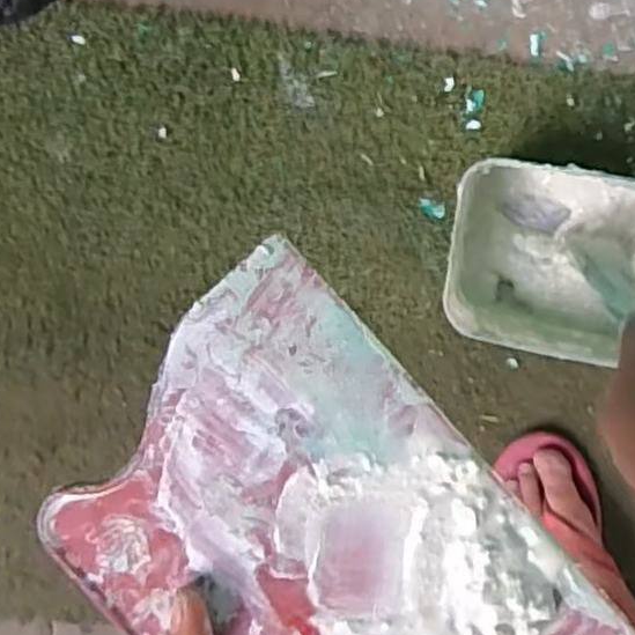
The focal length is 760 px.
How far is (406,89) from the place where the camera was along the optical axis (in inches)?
24.51

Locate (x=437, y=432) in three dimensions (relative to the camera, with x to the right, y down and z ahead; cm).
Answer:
(4.6, 4.1, 29.3)

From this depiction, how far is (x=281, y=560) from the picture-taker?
0.310 meters

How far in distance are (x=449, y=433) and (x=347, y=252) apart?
38.8 cm

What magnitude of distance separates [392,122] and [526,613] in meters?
0.441

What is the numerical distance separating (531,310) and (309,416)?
1.293ft

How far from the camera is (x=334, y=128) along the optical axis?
65.5 cm

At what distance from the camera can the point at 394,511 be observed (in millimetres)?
300

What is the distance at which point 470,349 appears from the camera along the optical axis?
67.8 centimetres

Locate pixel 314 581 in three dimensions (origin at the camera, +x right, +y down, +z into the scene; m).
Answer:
(0.001, 0.095, 0.309)

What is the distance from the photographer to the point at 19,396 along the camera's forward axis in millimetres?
812

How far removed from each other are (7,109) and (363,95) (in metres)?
0.337

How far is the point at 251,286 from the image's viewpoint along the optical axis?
29.2 cm

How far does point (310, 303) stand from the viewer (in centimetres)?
29.1

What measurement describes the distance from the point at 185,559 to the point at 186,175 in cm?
44.5

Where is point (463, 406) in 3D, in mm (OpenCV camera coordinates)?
(131, 75, 690)

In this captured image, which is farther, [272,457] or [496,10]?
[496,10]

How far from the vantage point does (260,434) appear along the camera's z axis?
30.2 centimetres

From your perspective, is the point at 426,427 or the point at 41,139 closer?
the point at 426,427

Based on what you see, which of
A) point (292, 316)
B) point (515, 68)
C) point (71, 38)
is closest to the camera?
point (292, 316)

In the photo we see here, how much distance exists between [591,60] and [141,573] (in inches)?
19.61

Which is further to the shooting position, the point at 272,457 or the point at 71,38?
the point at 71,38

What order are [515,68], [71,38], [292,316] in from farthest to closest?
[71,38], [515,68], [292,316]
